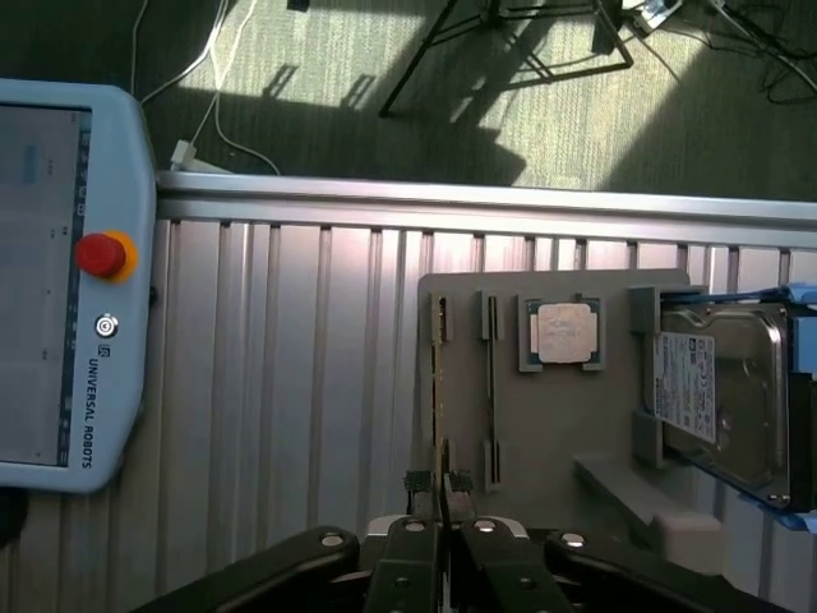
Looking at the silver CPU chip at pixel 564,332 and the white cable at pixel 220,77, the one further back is the white cable.
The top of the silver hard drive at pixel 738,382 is 14.7 cm above the table.
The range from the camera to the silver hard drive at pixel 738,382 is 26.6 cm.
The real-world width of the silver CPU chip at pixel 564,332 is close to 4.9 cm.
